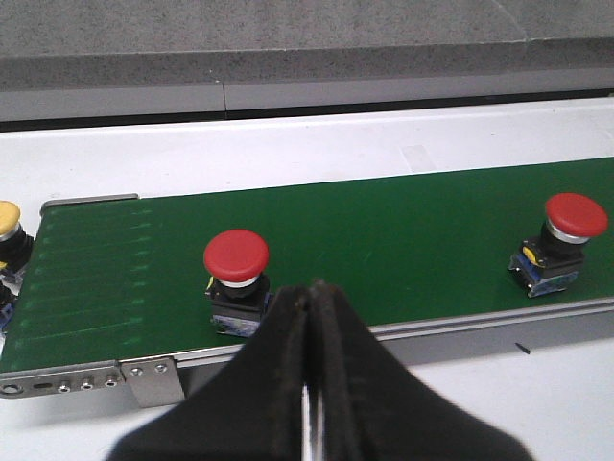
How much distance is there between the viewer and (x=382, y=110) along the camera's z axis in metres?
0.642

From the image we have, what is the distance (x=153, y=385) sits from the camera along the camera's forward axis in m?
0.327

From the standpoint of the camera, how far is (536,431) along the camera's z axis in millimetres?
352

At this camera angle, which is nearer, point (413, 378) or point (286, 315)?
point (413, 378)

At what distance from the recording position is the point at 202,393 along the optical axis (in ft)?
0.228

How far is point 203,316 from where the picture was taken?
329 mm

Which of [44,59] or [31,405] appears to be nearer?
[31,405]

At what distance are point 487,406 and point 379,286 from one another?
127mm

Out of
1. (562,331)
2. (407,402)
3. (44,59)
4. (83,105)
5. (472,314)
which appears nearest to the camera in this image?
(407,402)

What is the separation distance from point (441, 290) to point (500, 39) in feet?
1.203

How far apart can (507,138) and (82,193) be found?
0.502 m

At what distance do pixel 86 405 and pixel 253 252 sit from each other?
188 mm

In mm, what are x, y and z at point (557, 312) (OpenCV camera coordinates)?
(188, 78, 357)

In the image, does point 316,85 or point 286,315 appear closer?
point 286,315

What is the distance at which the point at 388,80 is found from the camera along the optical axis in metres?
0.596

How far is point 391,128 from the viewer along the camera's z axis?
0.602 m

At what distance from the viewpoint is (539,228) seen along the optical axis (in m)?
0.397

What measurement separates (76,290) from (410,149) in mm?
395

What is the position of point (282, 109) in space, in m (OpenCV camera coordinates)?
(-0.033, -0.130, 0.611)

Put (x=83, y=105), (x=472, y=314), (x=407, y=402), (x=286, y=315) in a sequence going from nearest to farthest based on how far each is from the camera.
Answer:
(x=407, y=402) < (x=286, y=315) < (x=472, y=314) < (x=83, y=105)

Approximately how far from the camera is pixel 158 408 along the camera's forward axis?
1.154 ft

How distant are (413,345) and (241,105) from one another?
0.361 metres

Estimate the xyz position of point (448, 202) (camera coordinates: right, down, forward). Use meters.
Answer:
(0.124, -0.006, 0.415)
